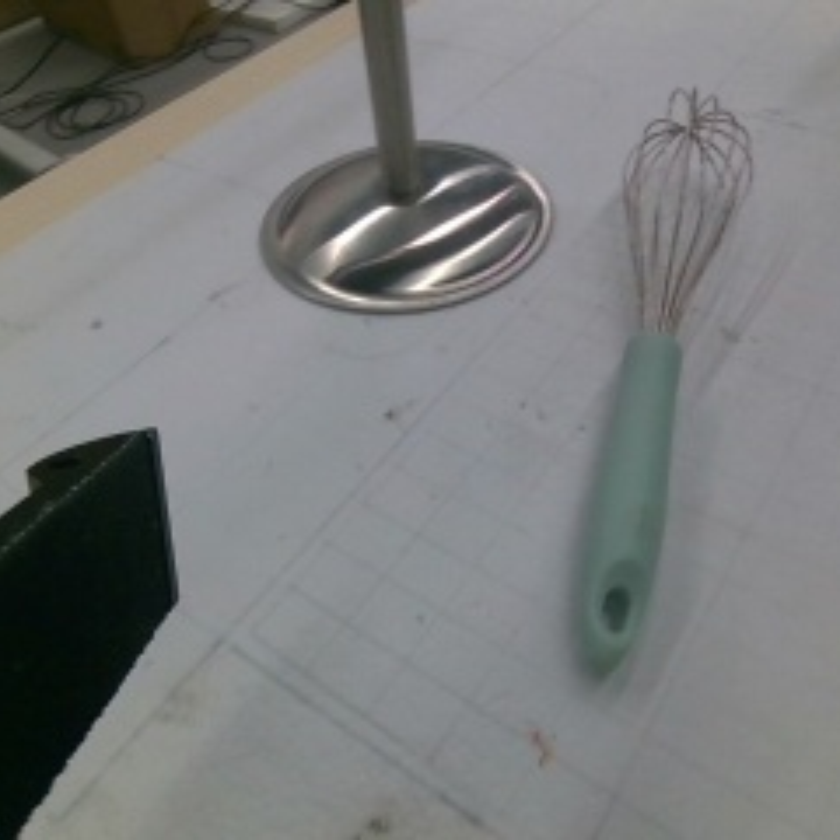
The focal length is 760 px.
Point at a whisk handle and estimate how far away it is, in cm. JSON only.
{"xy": [631, 484], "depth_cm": 24.8}
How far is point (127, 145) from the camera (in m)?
0.468
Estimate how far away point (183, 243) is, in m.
0.393
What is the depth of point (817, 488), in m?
0.268
